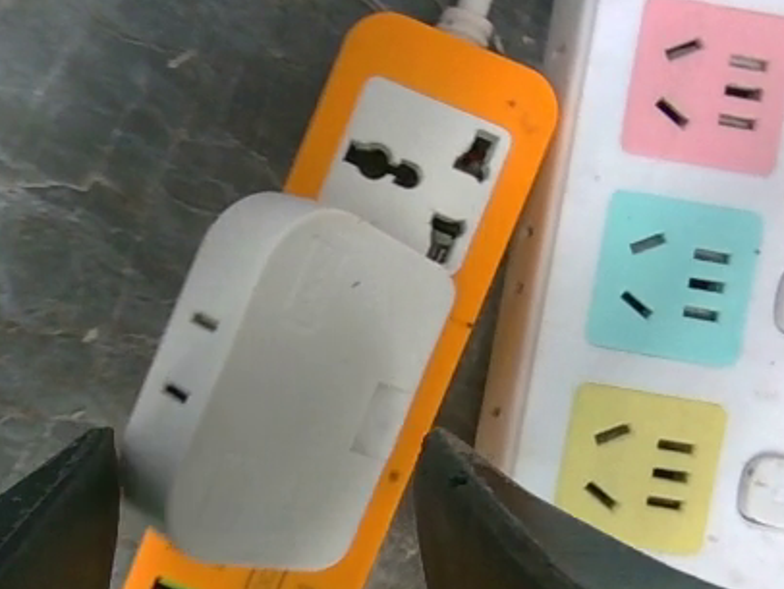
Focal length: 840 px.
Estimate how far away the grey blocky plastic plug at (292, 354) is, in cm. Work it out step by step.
Physical size: about 6.5 cm
Edges: (206, 565), (351, 213)
Apparent size = sqrt((351 - 206)^2 + (565 - 213)^2) = 381 px
Depth = focal length * physical size / apparent size = 840 * 6.5 / 381 = 14.3 cm
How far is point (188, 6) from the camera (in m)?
0.207
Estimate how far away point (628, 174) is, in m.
0.178
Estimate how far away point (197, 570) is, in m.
0.181
